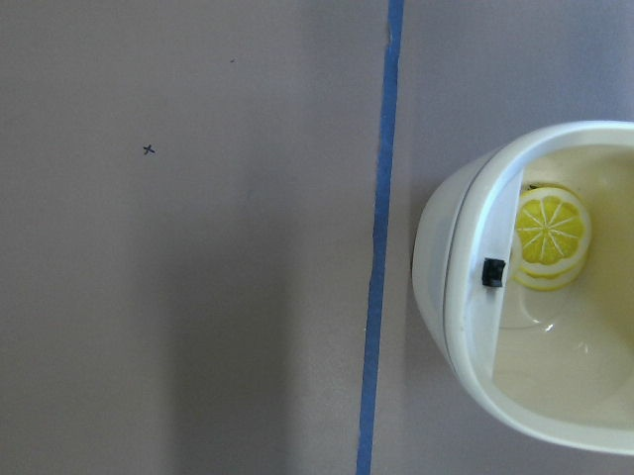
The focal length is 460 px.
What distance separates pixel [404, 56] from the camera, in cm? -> 31.3 cm.
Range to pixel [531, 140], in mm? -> 181 mm.
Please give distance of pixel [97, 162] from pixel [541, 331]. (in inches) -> 13.1 in.
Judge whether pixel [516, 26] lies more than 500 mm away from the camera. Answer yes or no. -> No.
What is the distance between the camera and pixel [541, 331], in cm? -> 31.7 cm.
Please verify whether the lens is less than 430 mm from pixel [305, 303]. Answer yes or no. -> Yes.
